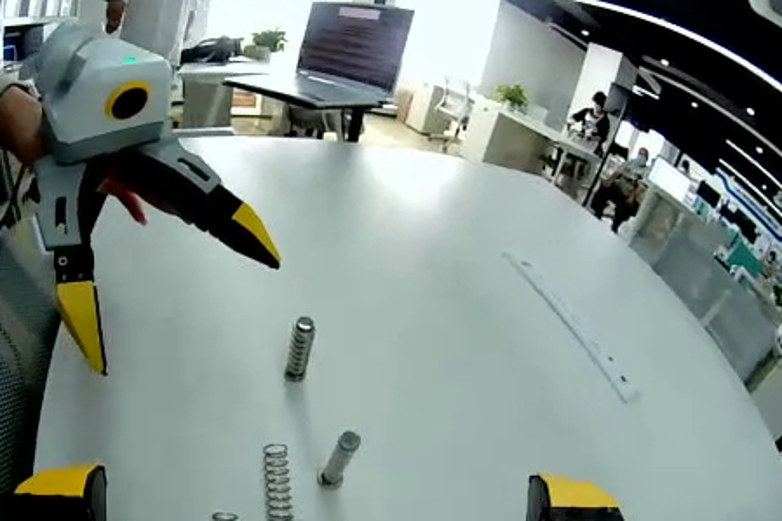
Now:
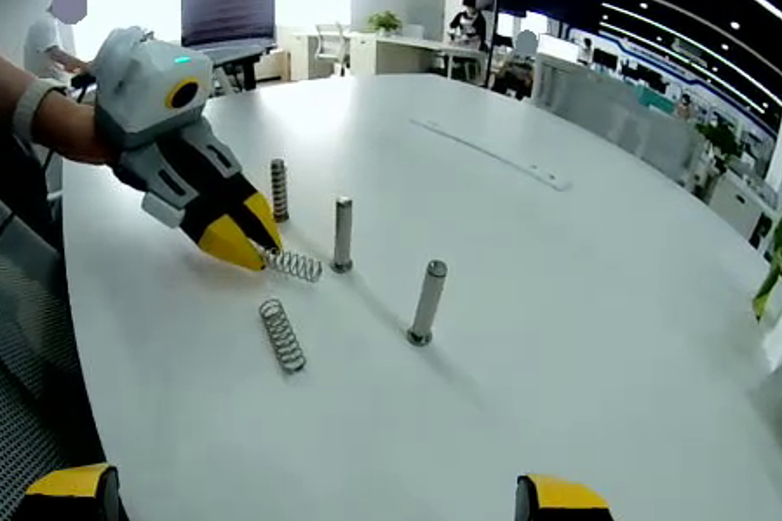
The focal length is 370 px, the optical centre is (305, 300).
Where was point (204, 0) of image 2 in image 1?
[332, 26]
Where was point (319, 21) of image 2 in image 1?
[450, 74]
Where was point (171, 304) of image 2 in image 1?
[132, 451]
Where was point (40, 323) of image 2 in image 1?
[13, 393]
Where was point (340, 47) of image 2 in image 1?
[462, 107]
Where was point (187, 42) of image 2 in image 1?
[302, 65]
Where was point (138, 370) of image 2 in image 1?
hidden
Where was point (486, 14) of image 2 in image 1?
[612, 118]
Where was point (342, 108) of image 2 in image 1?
[434, 207]
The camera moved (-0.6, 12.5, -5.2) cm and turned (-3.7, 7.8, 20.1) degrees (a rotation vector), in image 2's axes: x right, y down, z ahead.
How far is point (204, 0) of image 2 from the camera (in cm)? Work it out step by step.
Same point in image 1: (332, 26)
Lens distortion: too large to triangulate
Depth by eye ≈ 79.5 cm
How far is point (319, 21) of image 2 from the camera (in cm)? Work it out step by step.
Same point in image 1: (450, 74)
Lens distortion: too large to triangulate
Depth by eye ≈ 363.6 cm
